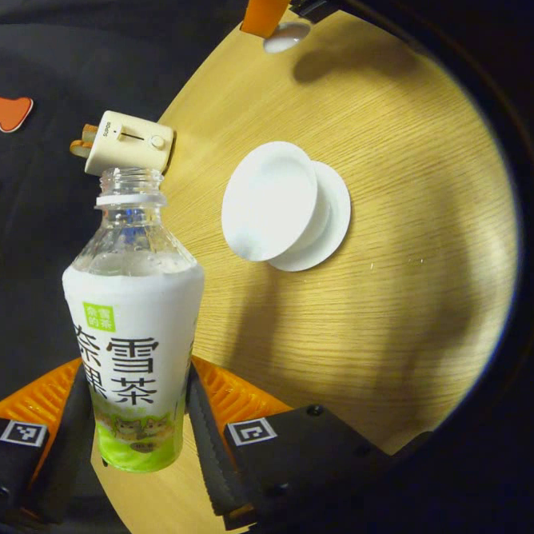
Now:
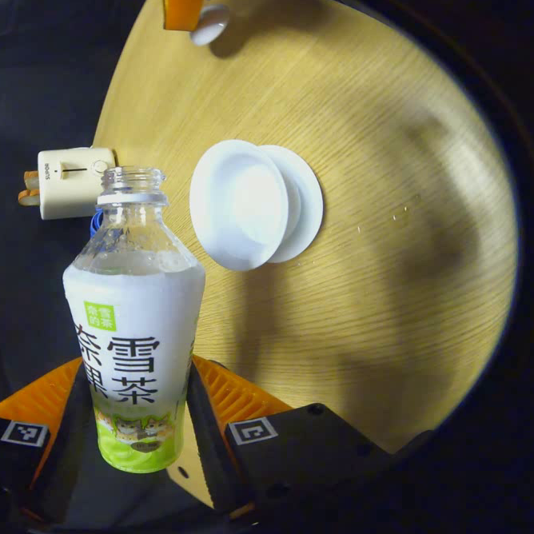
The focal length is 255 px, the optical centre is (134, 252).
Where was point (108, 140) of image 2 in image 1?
[173, 121]
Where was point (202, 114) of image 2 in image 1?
[266, 122]
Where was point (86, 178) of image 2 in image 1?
[140, 147]
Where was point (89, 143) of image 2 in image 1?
[155, 119]
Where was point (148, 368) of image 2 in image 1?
moved
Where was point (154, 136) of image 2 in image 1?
[217, 129]
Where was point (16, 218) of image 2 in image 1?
[61, 161]
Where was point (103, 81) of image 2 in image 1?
[192, 67]
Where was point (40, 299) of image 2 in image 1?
[51, 243]
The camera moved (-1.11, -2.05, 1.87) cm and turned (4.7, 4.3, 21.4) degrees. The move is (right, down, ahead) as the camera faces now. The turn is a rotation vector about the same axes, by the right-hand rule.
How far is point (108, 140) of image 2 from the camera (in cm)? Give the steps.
In image 1: (173, 121)
Lens distortion: too large to triangulate
Estimated depth: about 60.6 cm
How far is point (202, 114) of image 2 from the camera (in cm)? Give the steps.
In image 1: (266, 122)
Lens distortion: too large to triangulate
Estimated depth: about 26.4 cm
